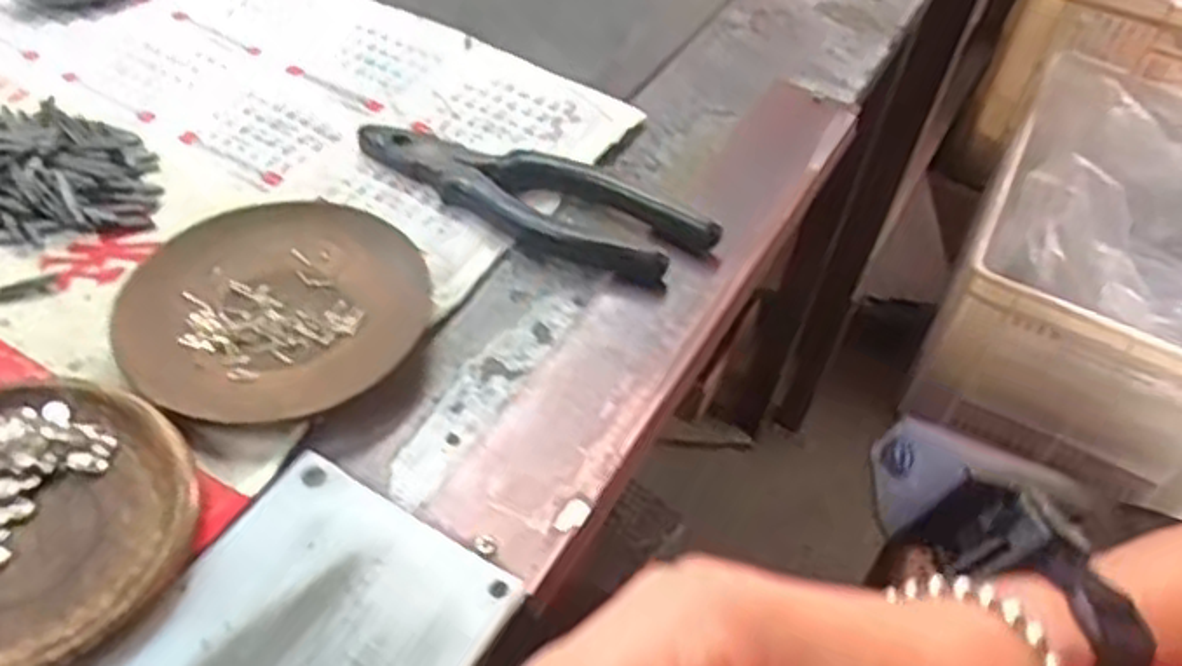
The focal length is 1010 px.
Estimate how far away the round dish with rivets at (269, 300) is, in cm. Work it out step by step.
Opposite edges: (110, 340), (432, 285)
Real span across the view ≈ 13.0 cm
Span in the image = √((432 - 110)² + (340 - 285)²) = 327 px
Depth = focal length · real span / span in the image = 1010 · 13.0 / 327 = 40.2 cm
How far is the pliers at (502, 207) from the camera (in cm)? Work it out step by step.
Opposite edges: (360, 126), (706, 255)
Real span across the view ≈ 16.5 cm
Span in the image = √((706 - 360)² + (255 - 126)²) = 369 px
Depth = focal length · real span / span in the image = 1010 · 16.5 / 369 = 45.2 cm
